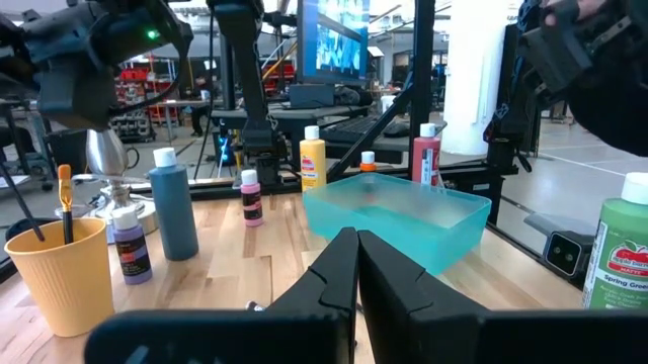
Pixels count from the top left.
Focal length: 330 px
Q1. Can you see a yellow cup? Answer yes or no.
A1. yes

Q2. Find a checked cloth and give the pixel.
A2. checked cloth not found

